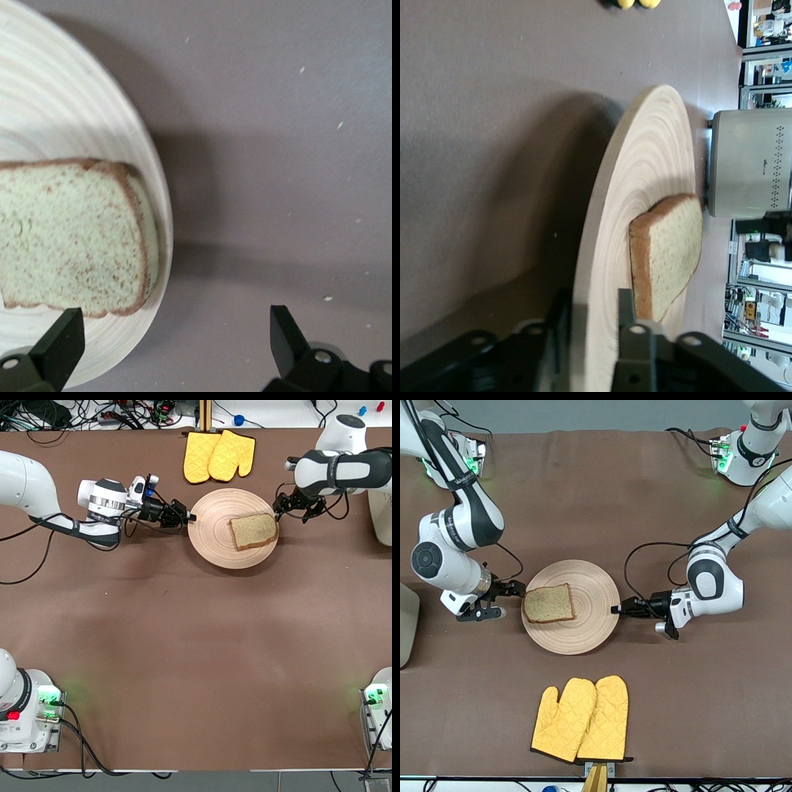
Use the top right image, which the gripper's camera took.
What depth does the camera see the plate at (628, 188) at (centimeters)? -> About 23.9 cm.
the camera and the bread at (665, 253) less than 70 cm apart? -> yes
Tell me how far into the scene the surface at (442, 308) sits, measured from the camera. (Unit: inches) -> 5.5 in from the camera.
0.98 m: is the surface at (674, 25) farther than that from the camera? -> no
